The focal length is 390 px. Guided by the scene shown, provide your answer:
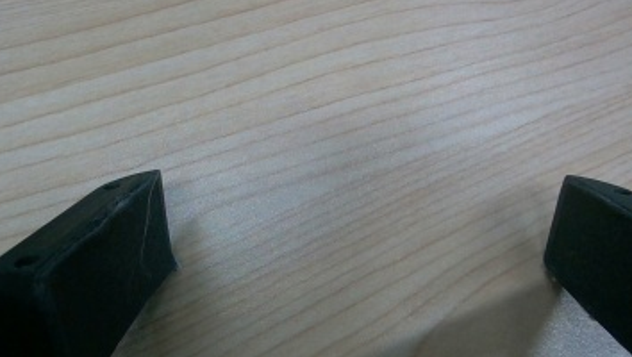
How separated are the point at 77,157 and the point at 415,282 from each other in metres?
0.10

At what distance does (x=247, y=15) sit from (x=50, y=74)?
0.07m

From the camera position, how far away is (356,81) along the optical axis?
120mm

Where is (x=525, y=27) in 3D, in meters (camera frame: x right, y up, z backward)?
(0.070, 0.051, -0.128)

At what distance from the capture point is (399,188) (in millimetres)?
106

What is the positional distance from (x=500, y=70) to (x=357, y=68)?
45 millimetres

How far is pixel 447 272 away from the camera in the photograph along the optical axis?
3.85 inches

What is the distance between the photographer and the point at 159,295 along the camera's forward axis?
96 millimetres

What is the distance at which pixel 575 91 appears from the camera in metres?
0.12

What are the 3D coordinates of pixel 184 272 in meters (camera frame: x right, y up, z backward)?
(-0.033, -0.024, -0.098)

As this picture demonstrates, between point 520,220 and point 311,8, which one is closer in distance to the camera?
point 520,220

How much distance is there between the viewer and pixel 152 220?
80 millimetres

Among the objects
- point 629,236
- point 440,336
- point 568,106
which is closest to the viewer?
point 629,236

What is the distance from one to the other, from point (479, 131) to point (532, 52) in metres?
0.04

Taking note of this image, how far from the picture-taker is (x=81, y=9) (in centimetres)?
13.3

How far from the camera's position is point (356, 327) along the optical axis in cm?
9.3

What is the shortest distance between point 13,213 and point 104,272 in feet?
0.20

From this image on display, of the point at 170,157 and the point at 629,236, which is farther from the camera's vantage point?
the point at 170,157

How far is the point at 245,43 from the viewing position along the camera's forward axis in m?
0.13

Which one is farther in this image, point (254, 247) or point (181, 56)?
point (181, 56)

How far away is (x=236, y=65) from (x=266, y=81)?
12 mm

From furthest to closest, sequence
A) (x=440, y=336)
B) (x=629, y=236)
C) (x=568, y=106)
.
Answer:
(x=568, y=106)
(x=440, y=336)
(x=629, y=236)

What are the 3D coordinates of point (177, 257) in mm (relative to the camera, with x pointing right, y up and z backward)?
(-35, -20, -100)
